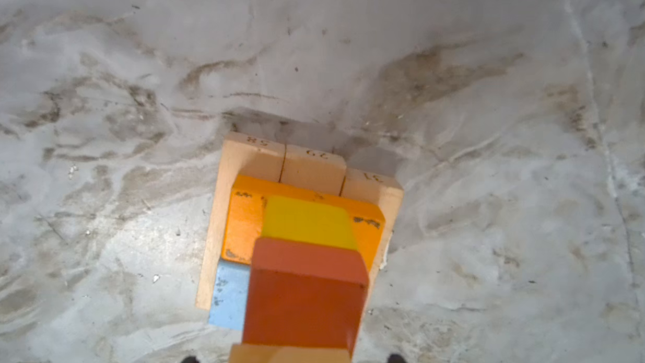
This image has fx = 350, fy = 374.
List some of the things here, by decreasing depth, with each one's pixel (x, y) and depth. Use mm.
- natural wooden block: [385, 192]; 141 mm
- blue wooden block: [229, 302]; 139 mm
- natural wooden block: [317, 171]; 138 mm
- natural wooden block: [242, 154]; 137 mm
- natural wooden block: [249, 197]; 127 mm
- natural wooden block: [300, 294]; 86 mm

